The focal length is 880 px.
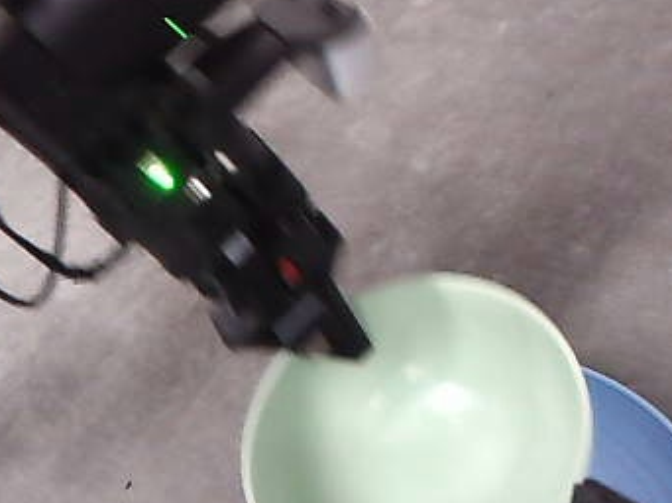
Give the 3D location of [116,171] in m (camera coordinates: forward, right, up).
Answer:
(0.283, -0.071, 0.026)

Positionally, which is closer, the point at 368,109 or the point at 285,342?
the point at 285,342

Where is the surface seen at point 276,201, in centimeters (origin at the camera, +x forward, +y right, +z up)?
(30.1, -2.0, 1.7)

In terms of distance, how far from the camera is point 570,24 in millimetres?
619

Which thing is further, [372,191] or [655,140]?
[372,191]

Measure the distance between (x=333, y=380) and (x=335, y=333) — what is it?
46 mm

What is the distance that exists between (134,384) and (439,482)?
233 mm

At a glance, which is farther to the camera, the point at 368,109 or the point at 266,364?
the point at 368,109

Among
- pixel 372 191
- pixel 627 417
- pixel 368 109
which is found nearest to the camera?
pixel 627 417

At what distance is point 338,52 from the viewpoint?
0.921 feet

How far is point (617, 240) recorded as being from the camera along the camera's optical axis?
1.603 ft

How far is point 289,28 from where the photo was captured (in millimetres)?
287

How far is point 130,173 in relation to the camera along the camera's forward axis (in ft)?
0.930

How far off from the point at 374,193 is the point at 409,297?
221 millimetres

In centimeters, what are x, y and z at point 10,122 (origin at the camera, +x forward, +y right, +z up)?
(27.3, -10.2, 4.1)

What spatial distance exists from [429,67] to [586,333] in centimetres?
25.6

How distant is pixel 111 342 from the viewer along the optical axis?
0.551 m

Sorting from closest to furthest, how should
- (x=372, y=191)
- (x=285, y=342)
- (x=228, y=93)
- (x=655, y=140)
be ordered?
(x=228, y=93) → (x=285, y=342) → (x=655, y=140) → (x=372, y=191)

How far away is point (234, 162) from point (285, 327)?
63mm

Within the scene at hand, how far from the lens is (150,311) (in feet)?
1.838

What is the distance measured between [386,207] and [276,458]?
0.243 m

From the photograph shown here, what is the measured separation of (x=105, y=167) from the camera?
11.10 inches

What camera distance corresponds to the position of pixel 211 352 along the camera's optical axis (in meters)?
0.521
